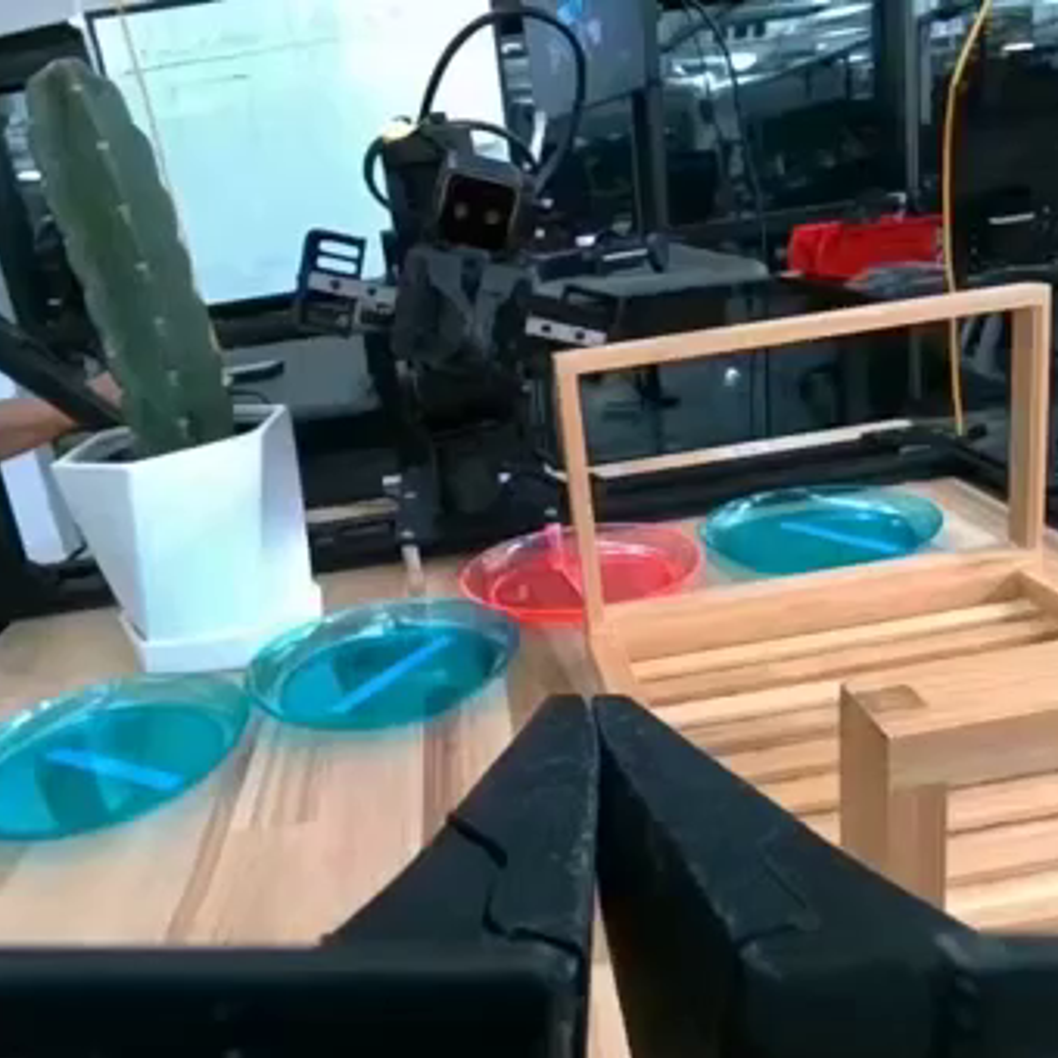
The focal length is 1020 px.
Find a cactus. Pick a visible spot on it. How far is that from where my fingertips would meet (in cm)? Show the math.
Where the fingertips would meet: pixel (599, 735), depth ≈ 10.9 cm
Cactus: pixel (113, 203), depth ≈ 55.4 cm
Forward = object depth − fingertip depth = 55.4 − 10.9 = 44.5 cm
Right of the fingertips ≈ -22.4 cm
Down from the fingertips ≈ -21.5 cm
Total distance = √(forward² + right² + down²) = √(44.5² + (-22.4)² + (-21.5)²) = 54.3 cm
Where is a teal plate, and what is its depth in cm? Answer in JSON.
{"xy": [119, 745], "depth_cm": 53.9}
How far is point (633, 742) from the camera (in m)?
0.092
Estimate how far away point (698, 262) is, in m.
1.113
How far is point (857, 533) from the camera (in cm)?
67.9
